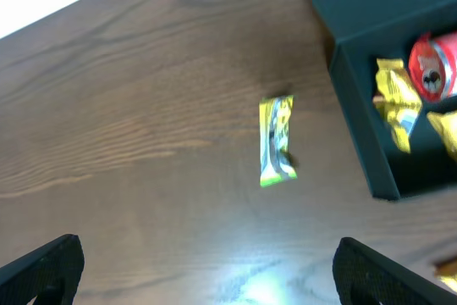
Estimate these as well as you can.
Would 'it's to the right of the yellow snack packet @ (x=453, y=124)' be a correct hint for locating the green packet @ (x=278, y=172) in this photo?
no
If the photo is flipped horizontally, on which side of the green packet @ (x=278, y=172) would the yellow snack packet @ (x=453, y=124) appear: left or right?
left
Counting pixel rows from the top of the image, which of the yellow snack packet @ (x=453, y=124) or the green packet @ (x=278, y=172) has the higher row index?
the green packet
